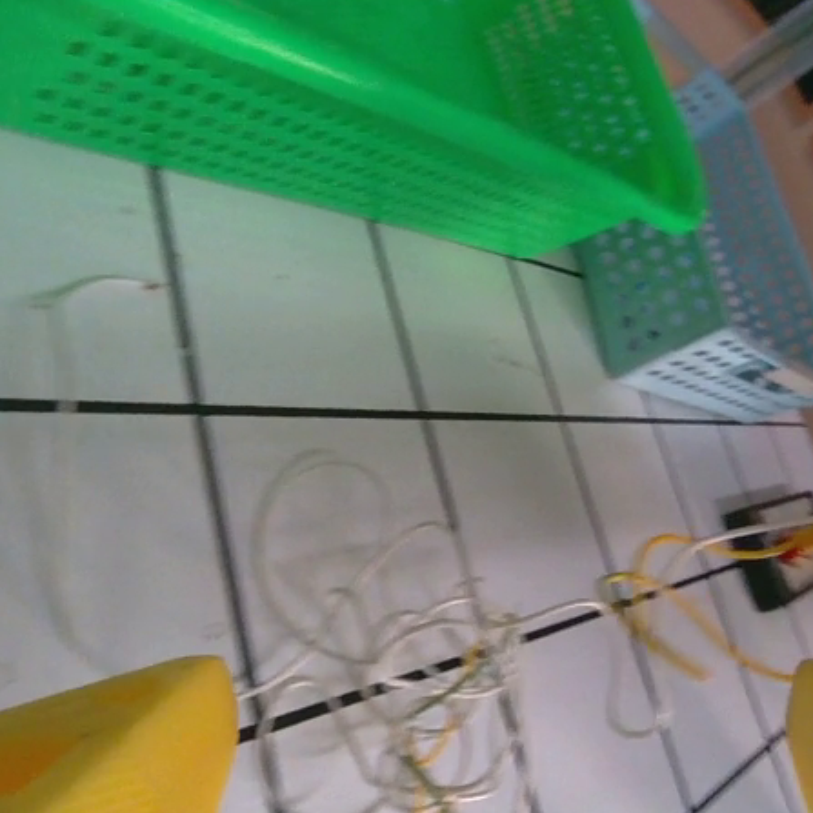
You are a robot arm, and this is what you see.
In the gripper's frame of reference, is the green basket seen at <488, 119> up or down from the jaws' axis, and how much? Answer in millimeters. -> For the arm to point straight at the green basket seen at <488, 119>, its up/down shift in the gripper frame is 60 mm up.
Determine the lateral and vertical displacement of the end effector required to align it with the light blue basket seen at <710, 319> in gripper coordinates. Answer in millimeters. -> You'd move 111 mm to the right and 46 mm down.
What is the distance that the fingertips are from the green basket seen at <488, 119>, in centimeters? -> 19.4 cm.
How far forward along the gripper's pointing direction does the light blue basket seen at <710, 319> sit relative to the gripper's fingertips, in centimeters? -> Estimated 30.6 cm.
